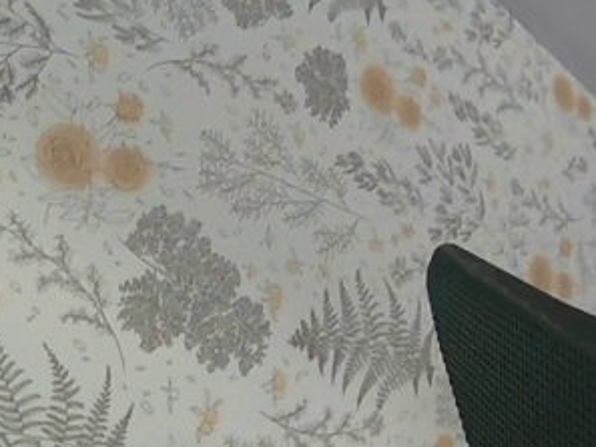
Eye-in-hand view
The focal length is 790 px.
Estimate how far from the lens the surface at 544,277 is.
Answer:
I'd estimate 78.1cm.
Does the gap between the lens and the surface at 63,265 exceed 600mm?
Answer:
no
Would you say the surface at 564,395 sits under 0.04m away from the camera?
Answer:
no
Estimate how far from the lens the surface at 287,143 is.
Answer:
57.3cm or so.
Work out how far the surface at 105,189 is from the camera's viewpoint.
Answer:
It's 46.6cm away.
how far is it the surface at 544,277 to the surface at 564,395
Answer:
Estimated: 71.1cm.
